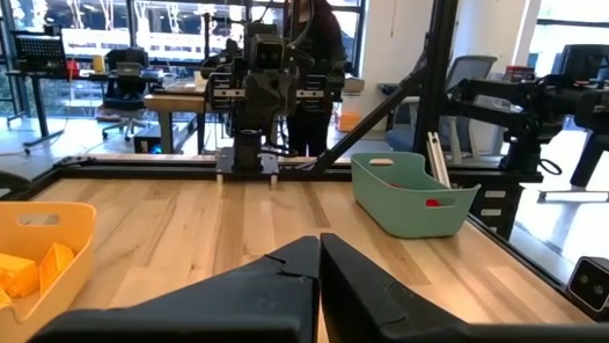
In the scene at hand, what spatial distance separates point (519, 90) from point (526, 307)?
0.529 metres

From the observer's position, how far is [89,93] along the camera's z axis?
3.947 meters

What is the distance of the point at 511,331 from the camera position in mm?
36

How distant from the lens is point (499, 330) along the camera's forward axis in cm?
3.6

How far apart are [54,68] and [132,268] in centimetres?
395.0

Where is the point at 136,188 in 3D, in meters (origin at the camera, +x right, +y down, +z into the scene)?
(-0.311, 0.031, 0.671)

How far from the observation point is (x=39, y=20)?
376.0cm

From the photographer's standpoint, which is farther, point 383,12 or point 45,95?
point 383,12

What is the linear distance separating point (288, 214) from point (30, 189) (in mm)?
431

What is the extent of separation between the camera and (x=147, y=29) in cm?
396.9

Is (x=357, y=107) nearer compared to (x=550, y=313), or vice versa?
(x=550, y=313)

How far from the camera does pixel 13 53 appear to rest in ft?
12.237

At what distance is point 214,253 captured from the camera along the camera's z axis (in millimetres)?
473

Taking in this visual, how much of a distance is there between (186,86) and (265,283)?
7.336 ft

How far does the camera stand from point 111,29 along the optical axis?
12.816ft

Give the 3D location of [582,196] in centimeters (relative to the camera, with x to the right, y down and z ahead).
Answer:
(240.3, 22.0, 335.6)

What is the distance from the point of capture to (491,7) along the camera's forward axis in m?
4.118

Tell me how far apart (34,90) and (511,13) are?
16.187 feet

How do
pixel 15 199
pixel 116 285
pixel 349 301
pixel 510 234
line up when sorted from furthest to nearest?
pixel 510 234
pixel 15 199
pixel 116 285
pixel 349 301

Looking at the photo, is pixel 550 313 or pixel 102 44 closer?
pixel 550 313

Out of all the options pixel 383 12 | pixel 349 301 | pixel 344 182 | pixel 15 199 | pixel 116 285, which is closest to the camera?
pixel 349 301

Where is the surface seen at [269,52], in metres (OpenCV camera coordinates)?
(-0.055, -0.180, 0.575)

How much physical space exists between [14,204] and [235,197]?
338 millimetres
